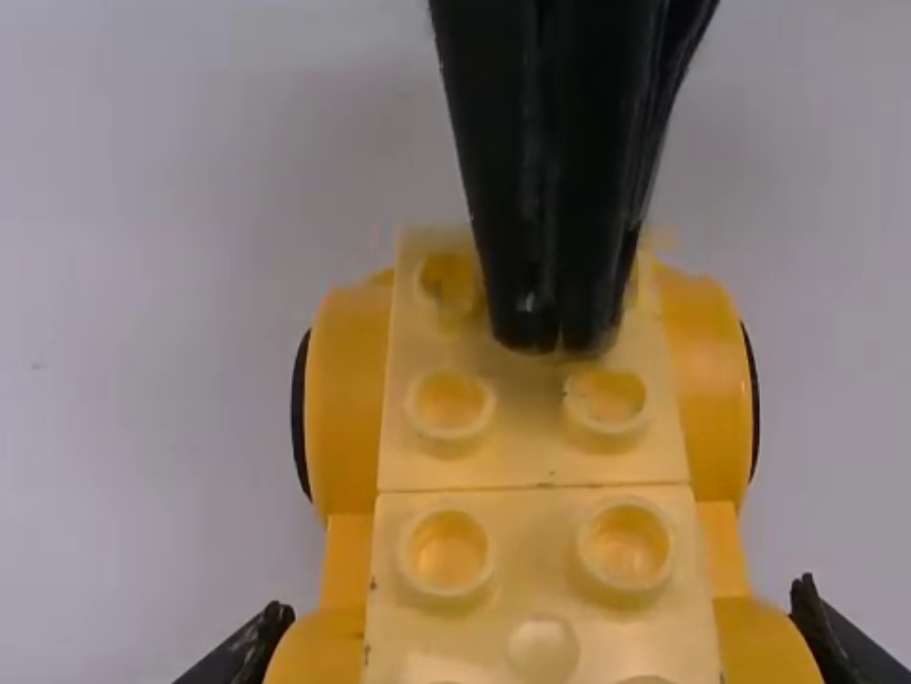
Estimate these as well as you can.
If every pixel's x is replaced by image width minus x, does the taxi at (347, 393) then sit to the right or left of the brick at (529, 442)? Right
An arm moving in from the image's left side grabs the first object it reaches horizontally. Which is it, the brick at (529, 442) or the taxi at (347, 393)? The taxi
